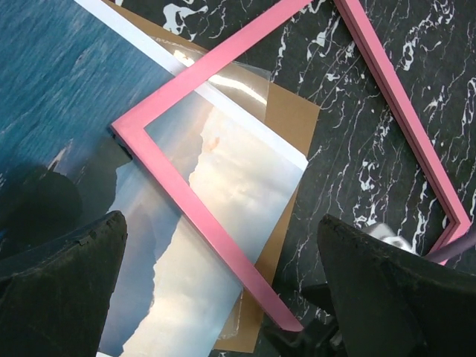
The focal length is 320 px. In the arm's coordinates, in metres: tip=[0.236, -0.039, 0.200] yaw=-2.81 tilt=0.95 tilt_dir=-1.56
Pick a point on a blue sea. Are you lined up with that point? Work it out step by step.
Blue sea: pixel (31, 76)
Going straight down, the gripper lands at: (147, 199)
Gap right in the image: about -0.101 m
Gap up in the image: about 0.109 m
Image right, in the arm's axes = (cos(yaw), sin(yaw)) = (cos(-2.81), sin(-2.81)) = (-0.946, -0.326)
Image up, in the arm's axes = (-sin(yaw), cos(yaw)) = (0.326, -0.946)
Move = gap right * image right + gap up * image up = -0.101 * (-0.946, -0.326) + 0.109 * (0.326, -0.946) = (0.131, -0.070) m
Goal = tip + move = (0.236, -0.039) + (0.131, -0.070) = (0.367, -0.109) m
Distance to move = sqrt(0.131^2 + (-0.070)^2) = 0.149 m
Lined up (within 0.02 m)? 0.149 >= 0.02, so no
